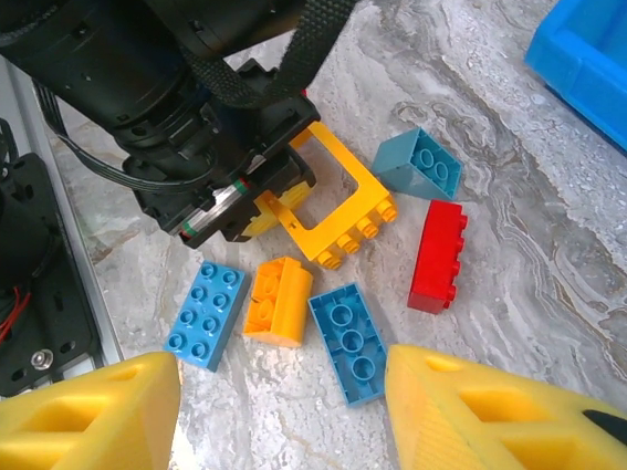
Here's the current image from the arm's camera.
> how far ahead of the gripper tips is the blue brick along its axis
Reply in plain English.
In the pointing direction, the distance still to close between the jaws and the blue brick is 149 mm.
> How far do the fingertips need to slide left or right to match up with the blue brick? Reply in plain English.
Relative to the jaws, the side-to-side position of the blue brick is 45 mm to the left.
